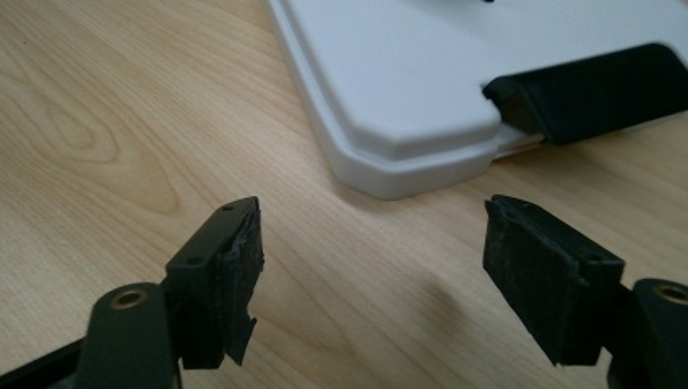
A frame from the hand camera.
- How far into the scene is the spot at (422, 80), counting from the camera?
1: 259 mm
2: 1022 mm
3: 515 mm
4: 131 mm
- 4
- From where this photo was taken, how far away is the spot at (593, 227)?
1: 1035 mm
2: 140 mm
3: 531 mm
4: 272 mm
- 2
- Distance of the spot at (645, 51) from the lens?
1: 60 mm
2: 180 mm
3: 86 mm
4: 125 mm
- 4
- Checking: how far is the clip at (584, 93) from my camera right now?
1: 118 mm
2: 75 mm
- 1
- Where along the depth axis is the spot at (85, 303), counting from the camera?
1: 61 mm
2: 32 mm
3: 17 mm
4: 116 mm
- 4
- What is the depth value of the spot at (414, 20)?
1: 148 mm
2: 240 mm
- 1
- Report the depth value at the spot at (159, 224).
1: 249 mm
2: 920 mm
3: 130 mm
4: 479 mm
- 3
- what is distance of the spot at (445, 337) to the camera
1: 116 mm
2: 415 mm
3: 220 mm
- 1
